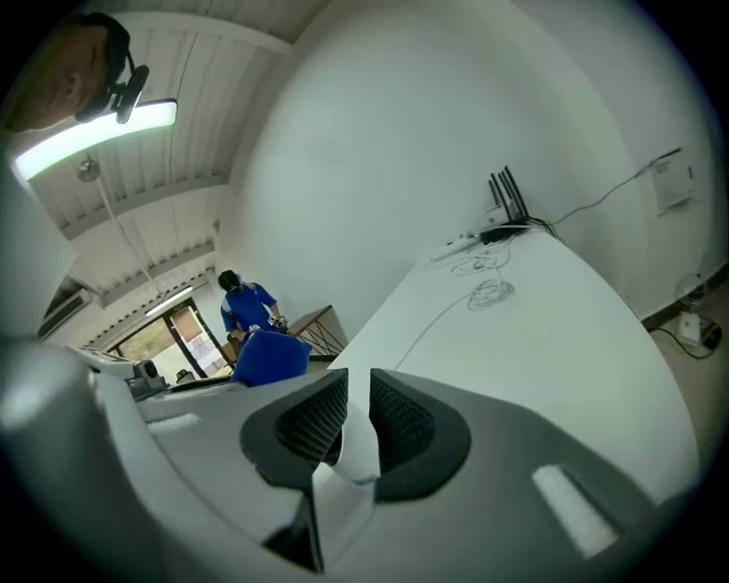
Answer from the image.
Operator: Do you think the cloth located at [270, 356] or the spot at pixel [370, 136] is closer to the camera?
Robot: The cloth located at [270, 356].
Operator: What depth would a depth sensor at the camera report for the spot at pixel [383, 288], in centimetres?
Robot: 117.7 centimeters.
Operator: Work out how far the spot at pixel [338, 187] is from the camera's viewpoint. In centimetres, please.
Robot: 99.5 centimeters.
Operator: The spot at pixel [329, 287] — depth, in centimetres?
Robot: 145.3 centimeters.
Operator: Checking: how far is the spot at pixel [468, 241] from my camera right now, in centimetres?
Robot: 63.9 centimeters.
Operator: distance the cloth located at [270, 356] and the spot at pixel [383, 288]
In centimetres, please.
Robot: 106.5 centimeters.
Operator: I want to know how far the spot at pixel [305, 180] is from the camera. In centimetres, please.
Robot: 108.8 centimeters.
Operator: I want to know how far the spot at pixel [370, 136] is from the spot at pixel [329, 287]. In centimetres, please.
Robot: 112.7 centimeters.
